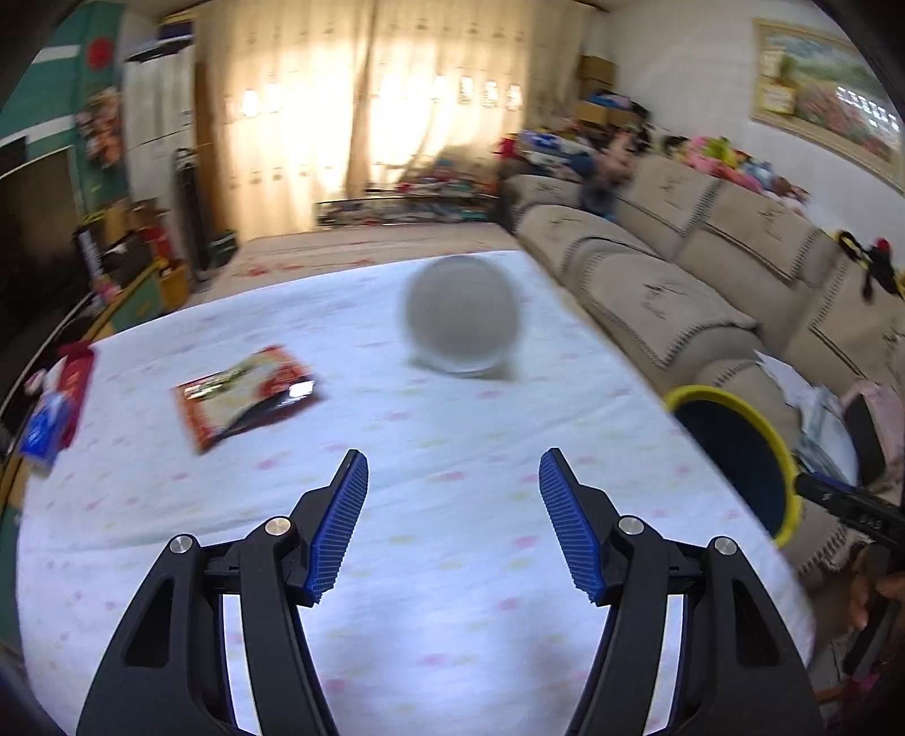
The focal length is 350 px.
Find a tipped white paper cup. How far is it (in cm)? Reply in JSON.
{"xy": [461, 315], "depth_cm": 25.7}
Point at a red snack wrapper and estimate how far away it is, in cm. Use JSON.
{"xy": [246, 391], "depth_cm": 23.4}
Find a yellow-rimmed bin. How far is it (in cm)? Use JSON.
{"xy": [730, 397], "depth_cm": 34.1}
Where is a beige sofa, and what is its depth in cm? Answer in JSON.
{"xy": [679, 283], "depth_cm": 105.8}
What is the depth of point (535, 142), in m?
1.80
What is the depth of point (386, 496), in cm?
19.2
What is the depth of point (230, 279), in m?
1.57
